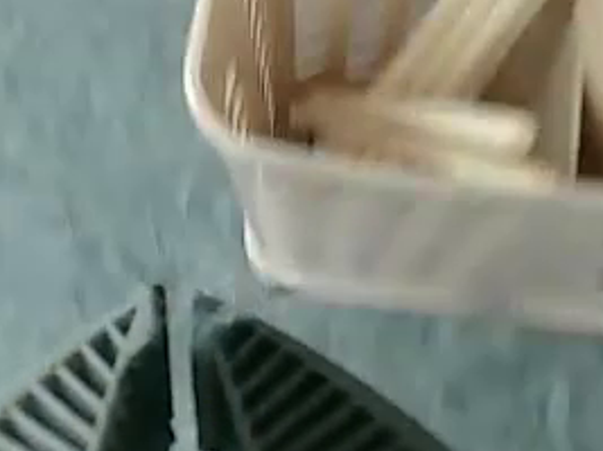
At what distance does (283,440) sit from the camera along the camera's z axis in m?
0.104

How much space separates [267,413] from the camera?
0.353 ft

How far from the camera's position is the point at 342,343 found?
0.968 ft

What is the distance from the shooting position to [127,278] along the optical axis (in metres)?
0.308

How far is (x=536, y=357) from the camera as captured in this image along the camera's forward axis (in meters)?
0.293

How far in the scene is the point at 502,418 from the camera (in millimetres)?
292

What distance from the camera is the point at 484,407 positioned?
0.957 ft

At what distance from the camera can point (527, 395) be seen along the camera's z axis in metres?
0.293
